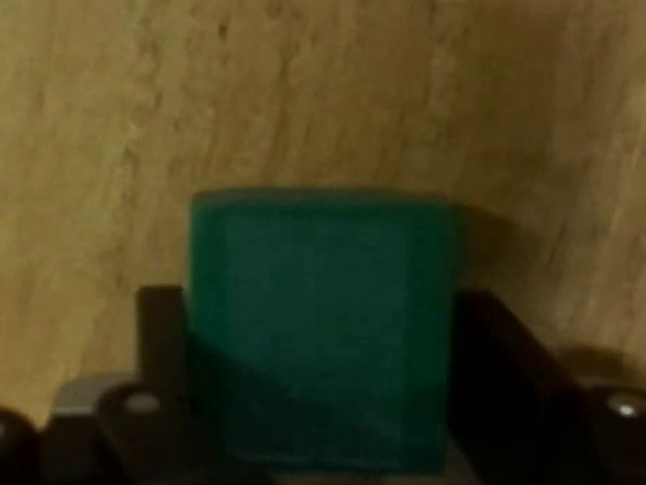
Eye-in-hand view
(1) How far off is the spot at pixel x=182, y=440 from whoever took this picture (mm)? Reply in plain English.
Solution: Looking through the camera, the spot at pixel x=182, y=440 is about 111 millimeters away.
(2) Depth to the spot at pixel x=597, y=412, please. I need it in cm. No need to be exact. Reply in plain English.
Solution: In this image, the depth of the spot at pixel x=597, y=412 is roughly 13 centimeters.
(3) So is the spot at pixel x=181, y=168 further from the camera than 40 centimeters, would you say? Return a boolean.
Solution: False
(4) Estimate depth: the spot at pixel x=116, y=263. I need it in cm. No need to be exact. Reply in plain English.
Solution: The z-distance from the camera to the spot at pixel x=116, y=263 is 20 centimeters.
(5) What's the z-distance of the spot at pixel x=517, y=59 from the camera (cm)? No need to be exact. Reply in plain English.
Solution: The z-distance from the camera to the spot at pixel x=517, y=59 is 20 centimeters.
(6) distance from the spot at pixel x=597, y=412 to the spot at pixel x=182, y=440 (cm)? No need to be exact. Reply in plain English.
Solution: The vector from the spot at pixel x=597, y=412 to the spot at pixel x=182, y=440 has a length of 5 centimeters.
